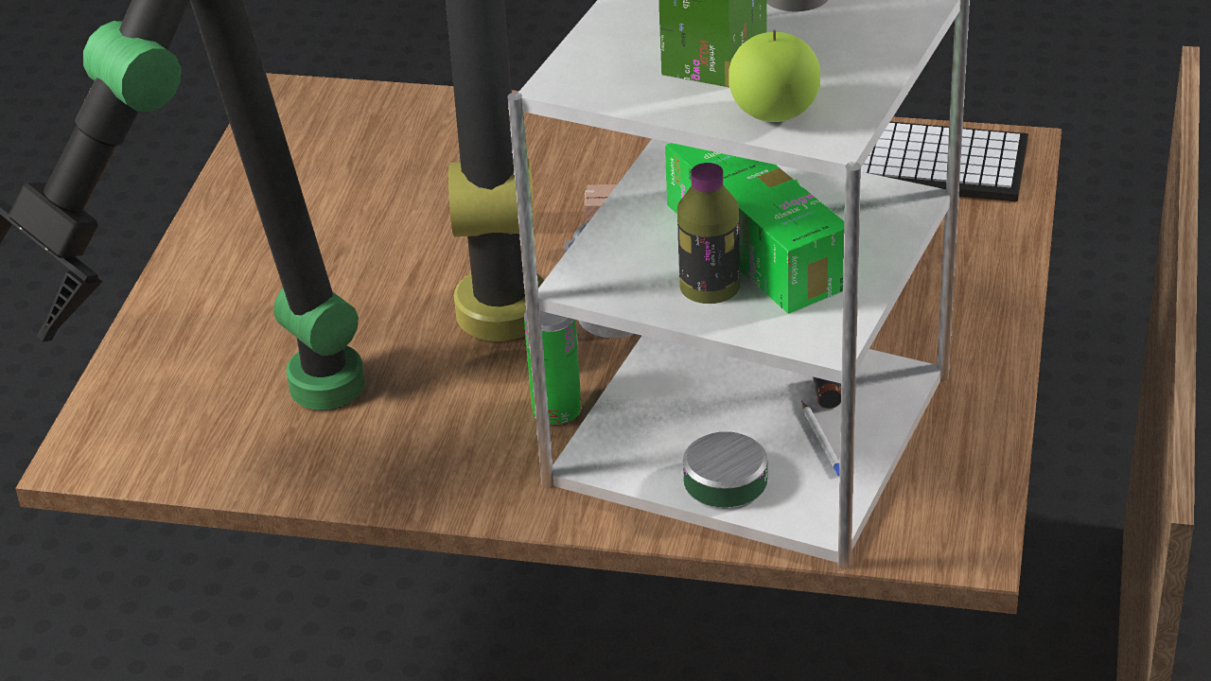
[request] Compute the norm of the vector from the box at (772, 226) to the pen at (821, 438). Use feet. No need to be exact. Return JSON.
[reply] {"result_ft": 1}
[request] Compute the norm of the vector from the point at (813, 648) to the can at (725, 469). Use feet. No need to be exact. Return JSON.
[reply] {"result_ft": 3}
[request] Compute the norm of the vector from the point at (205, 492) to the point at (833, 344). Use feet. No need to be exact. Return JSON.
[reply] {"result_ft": 2}
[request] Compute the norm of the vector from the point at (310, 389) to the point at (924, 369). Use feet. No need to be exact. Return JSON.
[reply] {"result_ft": 2}
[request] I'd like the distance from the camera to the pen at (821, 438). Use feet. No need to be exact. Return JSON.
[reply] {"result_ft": 8}
